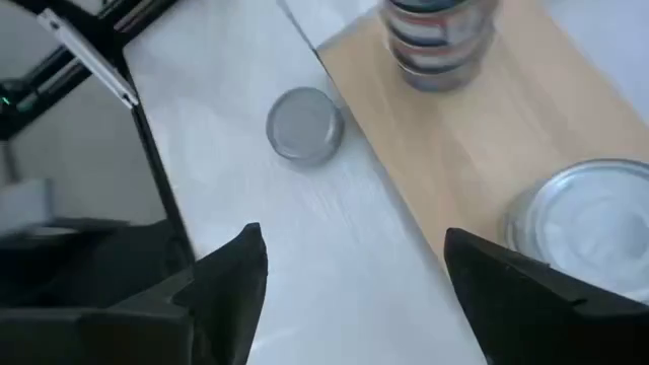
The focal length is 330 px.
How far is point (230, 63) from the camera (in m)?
0.454
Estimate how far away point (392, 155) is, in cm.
31.2
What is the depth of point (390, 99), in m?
0.325
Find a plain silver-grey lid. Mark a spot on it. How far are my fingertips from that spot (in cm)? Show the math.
Where the fingertips would meet: pixel (359, 239), depth ≈ 10.9 cm
Plain silver-grey lid: pixel (305, 125), depth ≈ 36.3 cm
Ahead = object depth - fingertip depth = 36.3 - 10.9 = 25.4 cm
Right of the fingertips ≈ -3.5 cm
Down from the fingertips ≈ -8.3 cm
Straight-line distance = sqrt(ahead^2 + right^2 + down^2) = sqrt(25.4^2 + (-3.5)^2 + (-8.3)^2) = 26.9 cm
